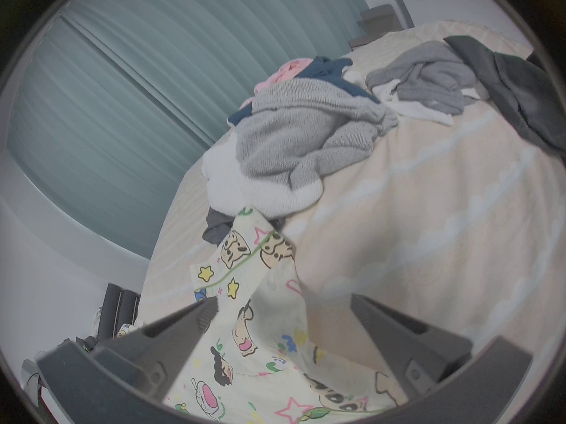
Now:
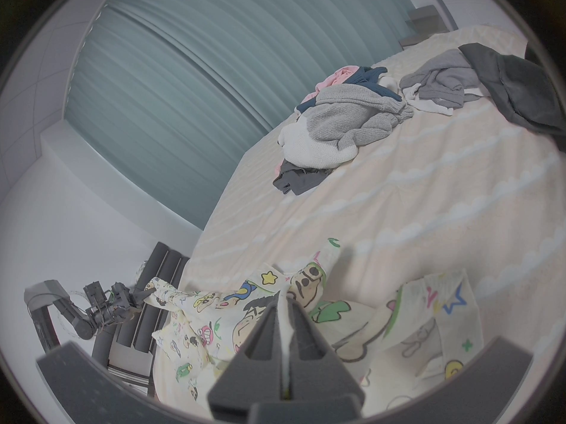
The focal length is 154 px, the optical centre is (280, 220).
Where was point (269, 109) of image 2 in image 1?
[209, 120]
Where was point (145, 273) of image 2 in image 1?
[103, 321]
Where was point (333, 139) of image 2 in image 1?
[282, 171]
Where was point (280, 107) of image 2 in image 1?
[221, 117]
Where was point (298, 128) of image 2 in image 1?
[225, 156]
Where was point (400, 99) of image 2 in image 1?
[377, 101]
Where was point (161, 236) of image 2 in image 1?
[111, 277]
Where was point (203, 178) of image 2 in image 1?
[145, 204]
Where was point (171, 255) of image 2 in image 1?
[125, 296]
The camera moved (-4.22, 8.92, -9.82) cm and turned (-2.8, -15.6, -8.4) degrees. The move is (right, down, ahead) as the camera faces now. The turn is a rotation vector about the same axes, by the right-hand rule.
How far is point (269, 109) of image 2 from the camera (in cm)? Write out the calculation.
Match in image 1: (209, 120)
Lens distortion: too large to triangulate
Depth ≈ 102.7 cm
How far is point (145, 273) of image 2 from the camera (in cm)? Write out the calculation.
Match in image 1: (103, 321)
Lens distortion: too large to triangulate
Depth ≈ 125.7 cm
